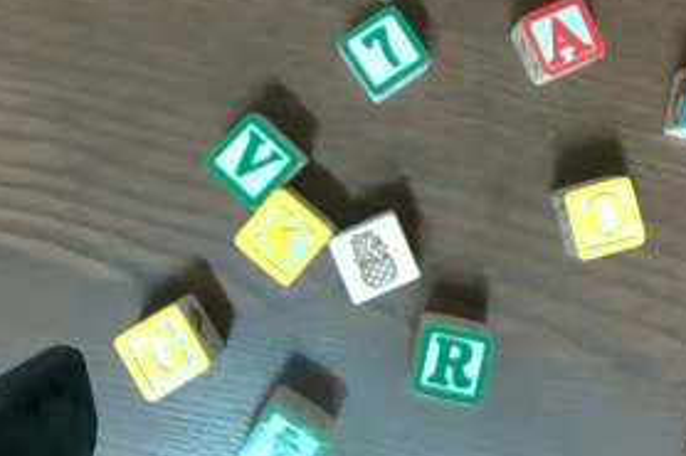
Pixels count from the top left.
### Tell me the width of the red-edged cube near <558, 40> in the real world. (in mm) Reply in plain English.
Around 35 mm across.

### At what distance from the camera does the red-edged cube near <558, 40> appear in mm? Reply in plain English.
Depth: 348 mm.

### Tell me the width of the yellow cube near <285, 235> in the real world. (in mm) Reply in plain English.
30 mm

